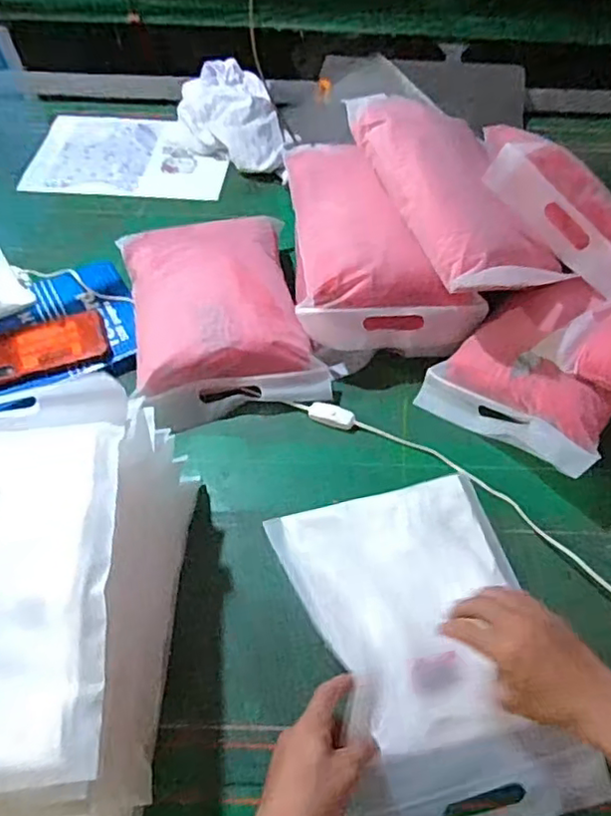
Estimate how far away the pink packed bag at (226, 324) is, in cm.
78.2
